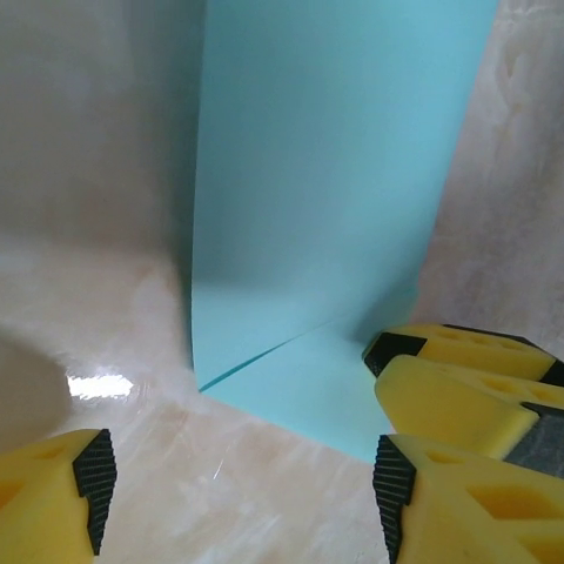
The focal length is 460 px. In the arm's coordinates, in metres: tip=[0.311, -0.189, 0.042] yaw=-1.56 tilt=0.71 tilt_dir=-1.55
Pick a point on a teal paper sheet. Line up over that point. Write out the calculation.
Teal paper sheet: pixel (331, 114)
Where the gripper would land: (168, 387)
Gap right in the image ≈ 0.051 m
Gap up in the image ≈ 0.060 m
Image right, in the arm's axes = (cos(yaw), sin(yaw)) = (cos(-1.56), sin(-1.56)) = (0.011, -1.000)
Image up, in the arm's axes = (-sin(yaw), cos(yaw)) = (1.000, 0.011)
Move = gap right × image right + gap up × image up = 0.051 × (0.011, -1.000) + 0.060 × (1.000, 0.011) = (0.061, -0.050) m
New position = tip + move = (0.311, -0.189) + (0.061, -0.050) = (0.372, -0.239) m
Distance to move = √(0.061² + (-0.050)²) = 0.079 m
Lined up to begin with (within 0.02 m)? 0.079 ≥ 0.02, so no
